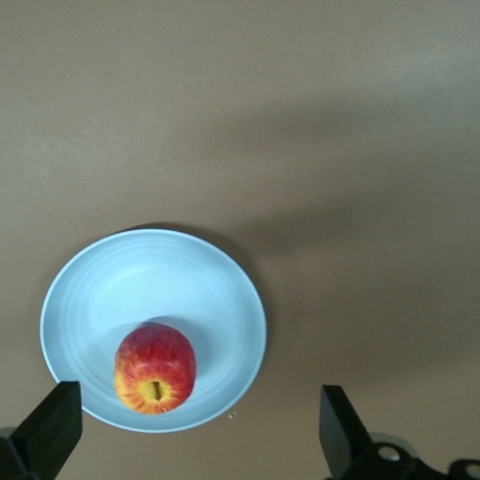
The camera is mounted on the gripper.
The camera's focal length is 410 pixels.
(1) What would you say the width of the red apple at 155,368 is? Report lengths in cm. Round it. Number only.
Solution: 7
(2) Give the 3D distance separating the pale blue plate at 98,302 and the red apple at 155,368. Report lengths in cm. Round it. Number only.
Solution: 9
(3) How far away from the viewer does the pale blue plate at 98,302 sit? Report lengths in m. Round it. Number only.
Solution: 0.37
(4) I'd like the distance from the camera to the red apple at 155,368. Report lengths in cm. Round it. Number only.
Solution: 32
